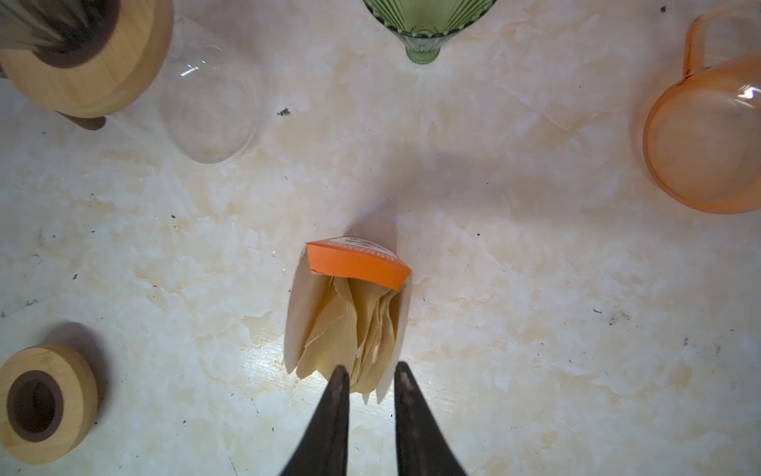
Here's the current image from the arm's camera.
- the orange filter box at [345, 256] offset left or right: 1 centimetre left
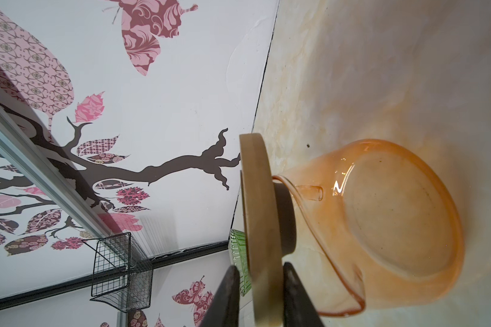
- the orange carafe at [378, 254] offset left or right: 10 centimetres right
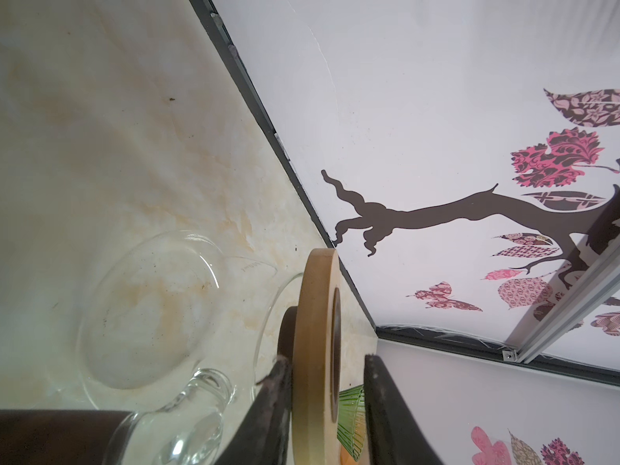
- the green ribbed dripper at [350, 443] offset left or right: 4 centimetres right
